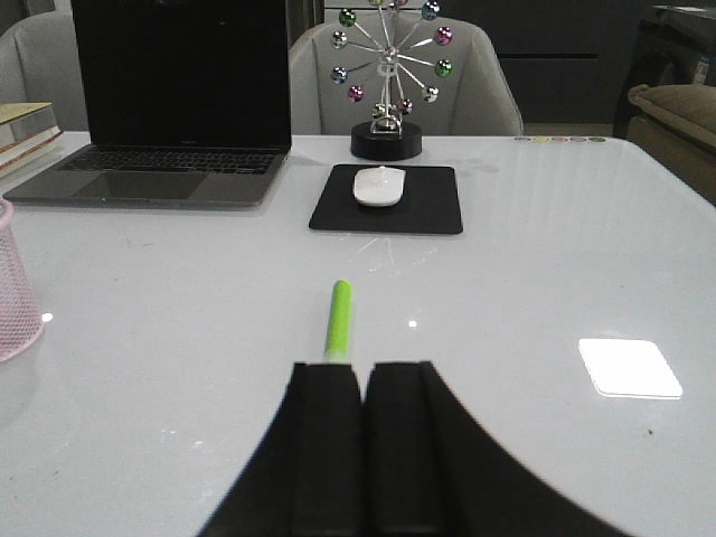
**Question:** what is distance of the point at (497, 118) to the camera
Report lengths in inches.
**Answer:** I'd estimate 36.0 inches.

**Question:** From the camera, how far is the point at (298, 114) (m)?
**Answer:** Approximately 0.994 metres.

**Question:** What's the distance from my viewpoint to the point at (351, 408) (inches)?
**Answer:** Roughly 4.0 inches.

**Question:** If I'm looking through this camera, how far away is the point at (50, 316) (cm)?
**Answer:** I'd say 44.6 centimetres.

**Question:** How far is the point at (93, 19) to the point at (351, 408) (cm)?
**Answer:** They're about 83.5 centimetres apart.

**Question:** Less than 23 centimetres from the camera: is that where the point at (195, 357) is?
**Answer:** nope

